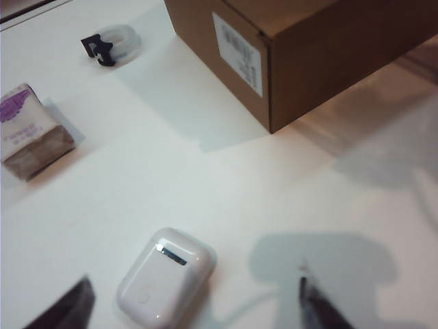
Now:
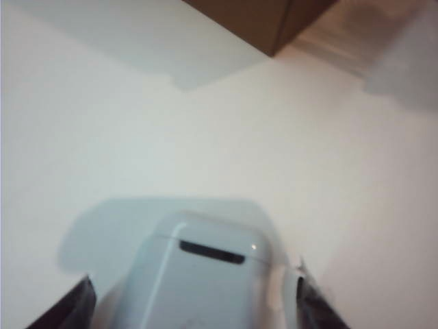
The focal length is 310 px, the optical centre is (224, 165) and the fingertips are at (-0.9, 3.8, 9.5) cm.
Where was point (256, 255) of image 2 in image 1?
[195, 263]
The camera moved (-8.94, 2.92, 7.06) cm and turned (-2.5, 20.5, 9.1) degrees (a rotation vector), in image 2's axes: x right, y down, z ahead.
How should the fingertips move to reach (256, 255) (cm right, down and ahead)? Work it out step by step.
Match in image 1: (195, 263)
Lens distortion: small
Without the rotation = (195, 263) rotated by (2.5, -20.5, -9.1) degrees = (93, 270)
Parallax in x = 93 - 256 = -163 px
Pixels from centre = 93 - 224 = -131 px
Depth = (focal length * move right - pixels from centre * move ahead) / parallax = (310 * (-8.94) - (-131) * 7.06) / (-163) = (-2771.4 - (-924.86)) / (-163) = -1846.54 / (-163) = 11.3 cm
Right of the camera = (x - centre x) * depth / focal length = (256 - 224) * 11.3 / 310 = 1.2 cm
Down from the camera = (y - centre y) * depth / focal length = (255 - 165) * 11.3 / 310 = 3.3 cm
Offset = (right, down, depth) - fingertips = (1.2, 3.3, 11.3) - (-0.9, 3.8, 9.5) = (2.1, -0.5, 1.8) cm
Is that point where the fingertips would close? no
